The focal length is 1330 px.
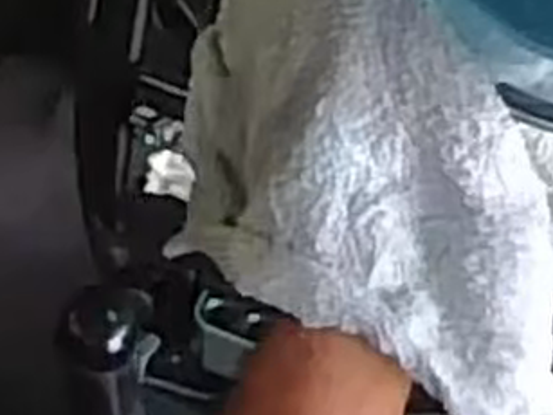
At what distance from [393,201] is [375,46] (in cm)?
4.2

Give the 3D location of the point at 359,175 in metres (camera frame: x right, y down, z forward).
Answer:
(0.021, -0.008, 0.350)

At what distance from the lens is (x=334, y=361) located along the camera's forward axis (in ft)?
1.21

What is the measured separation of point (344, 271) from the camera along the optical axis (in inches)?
13.85

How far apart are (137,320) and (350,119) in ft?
1.15

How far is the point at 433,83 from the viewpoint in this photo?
34.5 cm

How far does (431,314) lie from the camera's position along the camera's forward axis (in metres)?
0.37

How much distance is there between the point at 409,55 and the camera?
1.123 ft

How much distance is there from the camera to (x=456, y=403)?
1.232 ft

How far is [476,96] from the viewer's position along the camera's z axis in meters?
0.35

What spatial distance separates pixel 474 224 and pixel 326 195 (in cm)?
4.0

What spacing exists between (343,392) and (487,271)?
0.05 meters

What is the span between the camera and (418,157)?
0.35 metres

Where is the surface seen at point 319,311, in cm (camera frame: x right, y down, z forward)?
(1.1, 2.6, 34.8)

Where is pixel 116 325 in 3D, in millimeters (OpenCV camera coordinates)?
(-81, 60, 674)

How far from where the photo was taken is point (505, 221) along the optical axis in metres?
0.36
